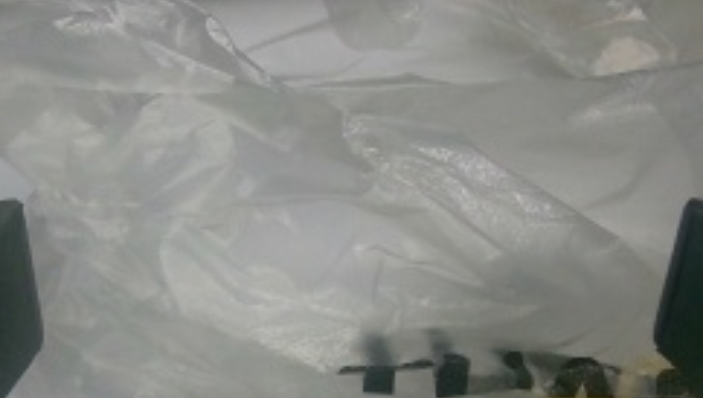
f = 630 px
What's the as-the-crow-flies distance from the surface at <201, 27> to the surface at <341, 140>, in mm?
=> My estimate is 51 millimetres.
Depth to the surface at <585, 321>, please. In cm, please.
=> Its depth is about 14.2 centimetres.
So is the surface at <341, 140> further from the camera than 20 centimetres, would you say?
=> No
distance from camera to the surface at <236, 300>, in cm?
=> 13.9 centimetres, roughly.
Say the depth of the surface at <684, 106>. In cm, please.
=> Roughly 13.8 centimetres from the viewpoint.
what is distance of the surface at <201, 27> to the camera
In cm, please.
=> Somewhere near 15.5 centimetres.
